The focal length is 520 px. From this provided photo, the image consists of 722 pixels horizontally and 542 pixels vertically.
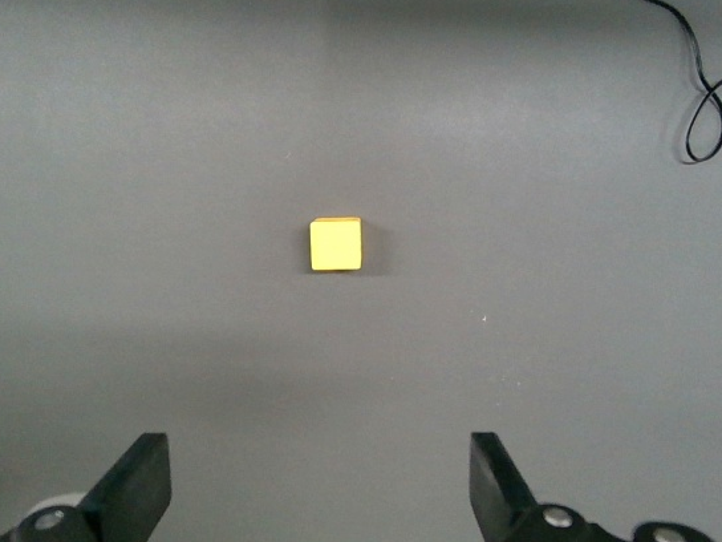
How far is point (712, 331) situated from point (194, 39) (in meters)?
0.657

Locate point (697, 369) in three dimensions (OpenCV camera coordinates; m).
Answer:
(0.382, 0.112, 0.592)

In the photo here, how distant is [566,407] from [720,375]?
0.174m

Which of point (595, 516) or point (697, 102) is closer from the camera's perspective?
point (697, 102)

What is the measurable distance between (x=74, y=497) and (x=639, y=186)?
766mm

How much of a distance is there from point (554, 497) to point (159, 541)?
494 mm

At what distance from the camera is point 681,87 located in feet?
1.785

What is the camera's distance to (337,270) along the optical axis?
58.2cm

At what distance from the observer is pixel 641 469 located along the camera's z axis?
613 mm

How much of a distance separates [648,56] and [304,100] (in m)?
0.363

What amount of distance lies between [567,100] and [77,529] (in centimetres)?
57.4

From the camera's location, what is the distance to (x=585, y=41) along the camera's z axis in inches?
21.21

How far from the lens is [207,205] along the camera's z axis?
0.574 meters

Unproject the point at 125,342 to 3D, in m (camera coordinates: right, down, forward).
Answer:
(-0.281, 0.085, 0.601)

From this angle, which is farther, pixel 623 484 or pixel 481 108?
pixel 623 484

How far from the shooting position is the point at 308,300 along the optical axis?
0.589 m

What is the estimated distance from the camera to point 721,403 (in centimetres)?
59.8

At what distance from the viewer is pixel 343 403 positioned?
60.7cm

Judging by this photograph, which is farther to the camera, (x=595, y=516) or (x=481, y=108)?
(x=595, y=516)

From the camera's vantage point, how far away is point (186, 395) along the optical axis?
0.610 meters

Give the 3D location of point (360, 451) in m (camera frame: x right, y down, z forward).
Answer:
(-0.001, 0.216, 0.617)
